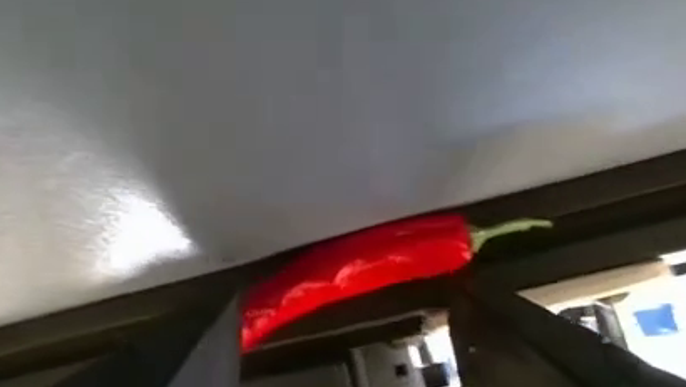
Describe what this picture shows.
A red chili pepper sits at the dark jaws of a gripper, beneath a large, smooth grey surface with a bright reflection on its left side.
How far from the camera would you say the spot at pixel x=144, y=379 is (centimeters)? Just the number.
6.1
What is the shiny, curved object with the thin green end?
It is a red chili pepper with its stem still on.
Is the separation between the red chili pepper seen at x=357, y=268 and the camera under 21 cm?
Yes.
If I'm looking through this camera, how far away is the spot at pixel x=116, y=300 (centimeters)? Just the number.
11.2
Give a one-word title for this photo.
Gripped
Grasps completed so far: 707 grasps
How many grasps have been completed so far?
So far, 707 grasps have been completed.
